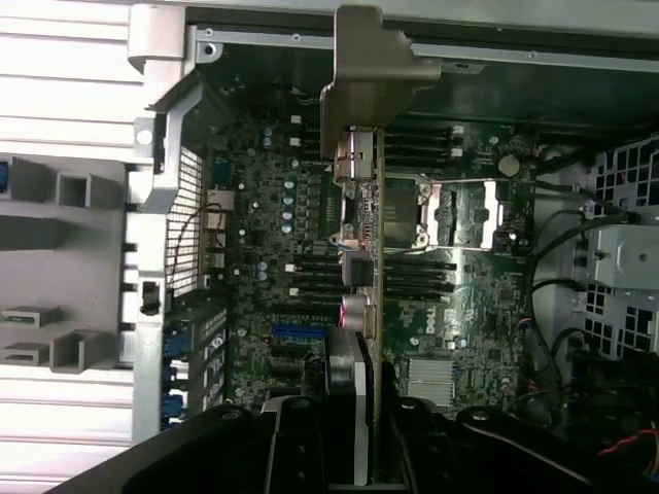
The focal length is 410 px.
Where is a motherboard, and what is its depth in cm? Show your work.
Position in the image: (456, 211)
Opposite edges: (207, 259), (523, 269)
Size in pixels = √((523 − 207)² + (269 − 259)²) = 316 px
Real size ≈ 29.7 cm
Distance = focal length × real size ÷ size in pixels = 410 × 29.7 ÷ 316 = 38.5 cm
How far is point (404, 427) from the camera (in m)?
0.095
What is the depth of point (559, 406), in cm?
37.1
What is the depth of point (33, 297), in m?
0.395
